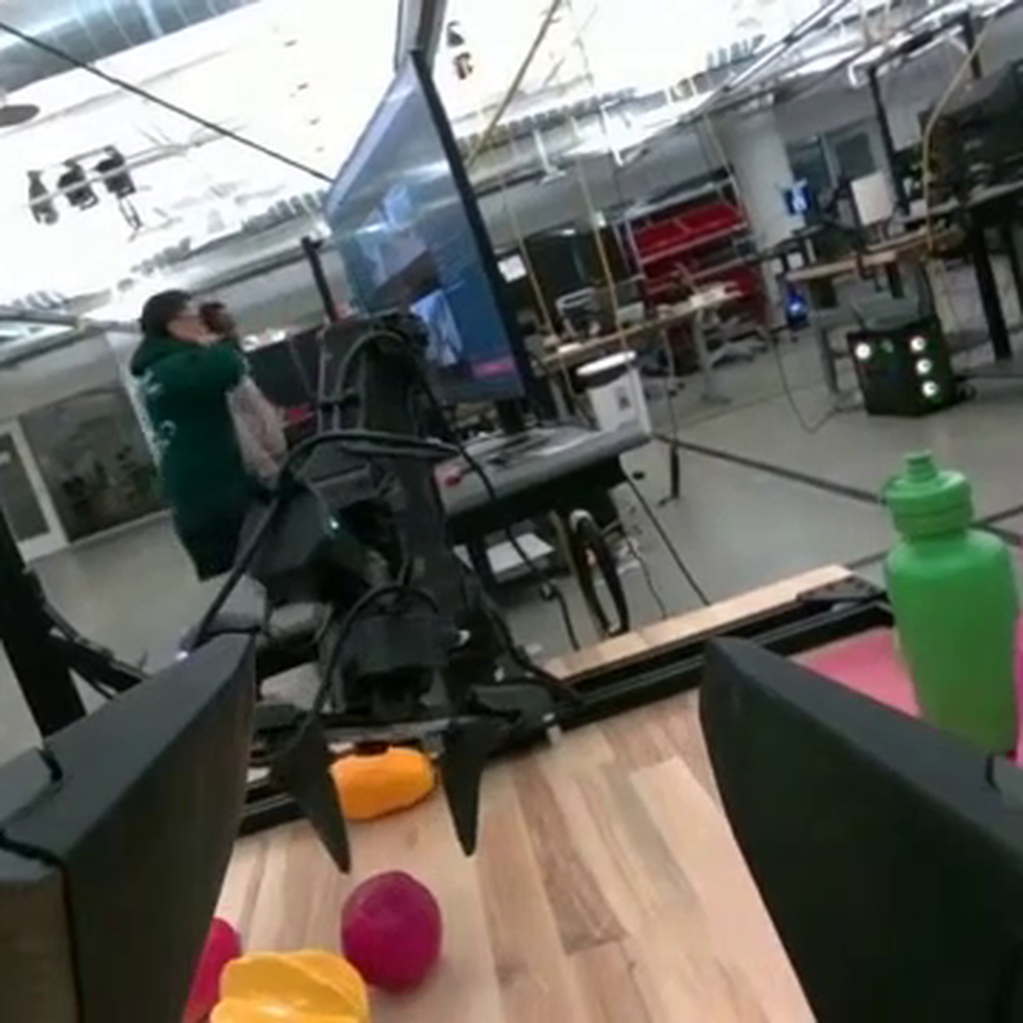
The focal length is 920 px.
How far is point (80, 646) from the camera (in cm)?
83.2
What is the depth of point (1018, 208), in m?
4.475
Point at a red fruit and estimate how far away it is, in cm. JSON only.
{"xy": [387, 910], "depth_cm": 56.8}
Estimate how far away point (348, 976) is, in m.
0.535
